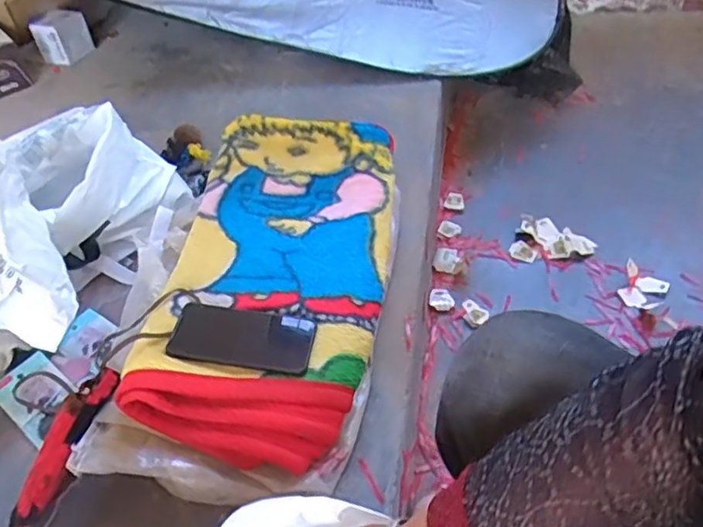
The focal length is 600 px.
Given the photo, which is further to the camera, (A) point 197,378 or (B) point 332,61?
(B) point 332,61

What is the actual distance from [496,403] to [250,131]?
25.76 inches

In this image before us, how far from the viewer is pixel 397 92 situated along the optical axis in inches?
52.60

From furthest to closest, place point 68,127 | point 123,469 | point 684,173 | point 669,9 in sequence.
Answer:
1. point 669,9
2. point 684,173
3. point 68,127
4. point 123,469

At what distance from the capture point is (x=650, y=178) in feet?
4.49

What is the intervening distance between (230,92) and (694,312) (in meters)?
1.05

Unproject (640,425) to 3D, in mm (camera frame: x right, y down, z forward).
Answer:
(159, 89, 327)

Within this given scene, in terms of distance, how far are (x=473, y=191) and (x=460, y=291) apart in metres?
0.34

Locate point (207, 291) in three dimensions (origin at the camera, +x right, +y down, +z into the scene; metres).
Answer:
(-0.187, 0.036, 0.785)

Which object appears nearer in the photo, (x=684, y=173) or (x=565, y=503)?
(x=565, y=503)

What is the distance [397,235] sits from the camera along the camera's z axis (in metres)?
0.91

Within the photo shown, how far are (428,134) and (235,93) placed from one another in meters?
0.45

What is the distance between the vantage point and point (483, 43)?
1.44 m

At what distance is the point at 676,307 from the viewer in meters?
1.05

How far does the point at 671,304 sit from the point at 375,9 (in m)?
1.00

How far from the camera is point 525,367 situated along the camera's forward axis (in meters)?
0.43

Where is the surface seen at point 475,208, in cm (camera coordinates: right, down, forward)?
(27.4, -12.1, 132.1)

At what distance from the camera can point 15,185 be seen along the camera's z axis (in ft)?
2.73

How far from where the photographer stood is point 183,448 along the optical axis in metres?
0.65

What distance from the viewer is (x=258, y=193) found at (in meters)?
0.91

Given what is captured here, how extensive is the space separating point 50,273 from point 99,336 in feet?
0.39

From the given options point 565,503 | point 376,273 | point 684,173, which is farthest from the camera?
point 684,173
